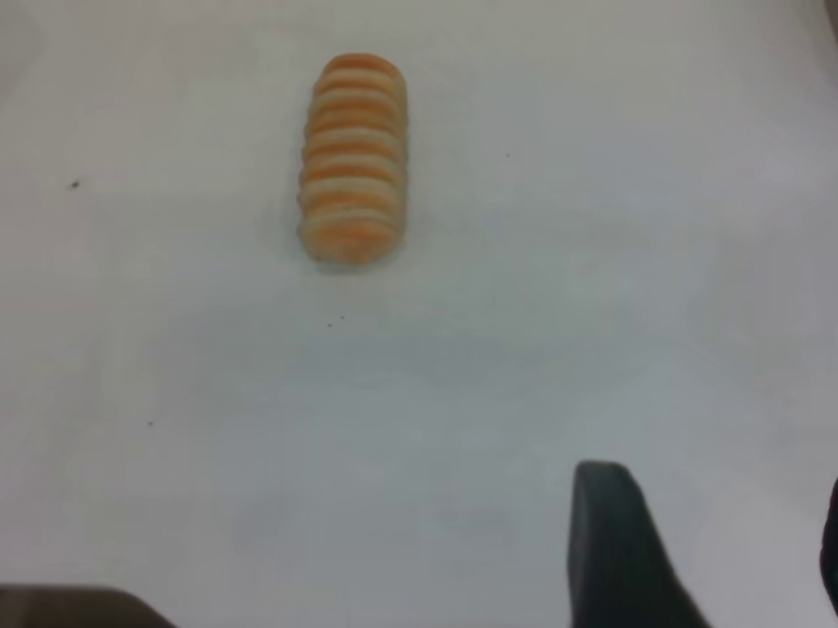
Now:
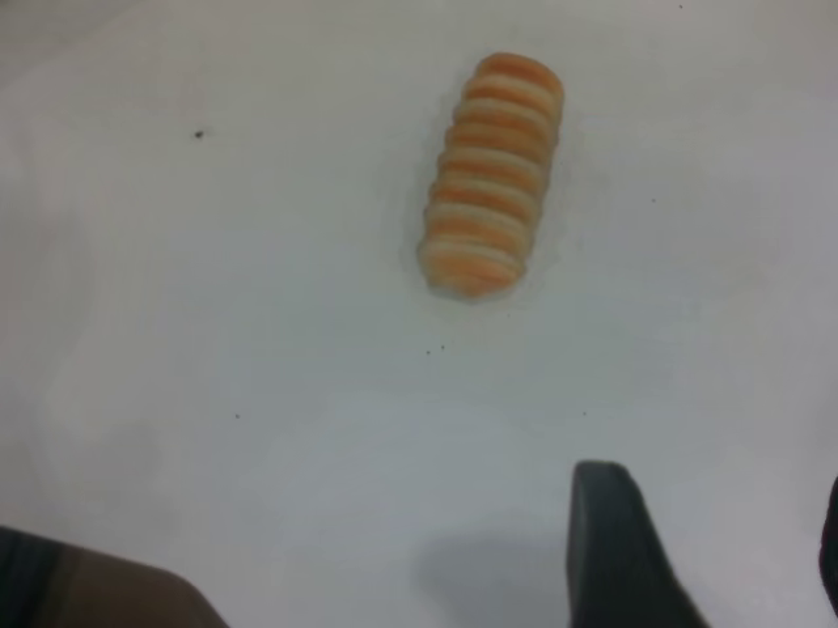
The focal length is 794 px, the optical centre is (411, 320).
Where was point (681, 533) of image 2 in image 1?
[604, 434]
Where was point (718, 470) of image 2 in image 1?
[623, 371]
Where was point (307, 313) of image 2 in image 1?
[205, 315]
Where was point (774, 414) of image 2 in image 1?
[661, 311]
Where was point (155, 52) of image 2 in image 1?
[23, 122]
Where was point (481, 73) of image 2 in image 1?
[326, 72]
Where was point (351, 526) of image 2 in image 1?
[284, 500]
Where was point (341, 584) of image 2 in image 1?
[284, 558]
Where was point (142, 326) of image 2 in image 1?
[42, 360]
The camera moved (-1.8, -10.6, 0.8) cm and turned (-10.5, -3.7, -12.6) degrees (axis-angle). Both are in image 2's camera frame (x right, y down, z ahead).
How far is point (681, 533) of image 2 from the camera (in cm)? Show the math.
Match in image 1: (604, 434)
Lens distortion: small
With the camera's turn undone = (604, 434) rotated by (10.5, 3.7, 12.6) degrees = (642, 335)
Parallax in y = 335 - 533 = -198 px
Pixels from centre = 335 - 320 = 15 px
Depth = (focal length * move down - pixels from centre * move ahead) / parallax = (794 * (-10.6) - 15 * 0.8) / (-198) = (-8416.4 - 12) / (-198) = -8428.4 / (-198) = 42.6 cm
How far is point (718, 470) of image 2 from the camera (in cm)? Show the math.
Match in image 1: (623, 371)
Lens distortion: small
With the camera's turn undone = (623, 371) rotated by (10.5, 3.7, 12.6) degrees = (678, 278)
Parallax in y = 278 - 470 = -192 px
Pixels from centre = 278 - 320 = -42 px
Depth = (focal length * move down - pixels from centre * move ahead) / parallax = (794 * (-10.6) - (-42) * 0.8) / (-192) = (-8416.4 - (-33.6)) / (-192) = -8382.8 / (-192) = 43.7 cm
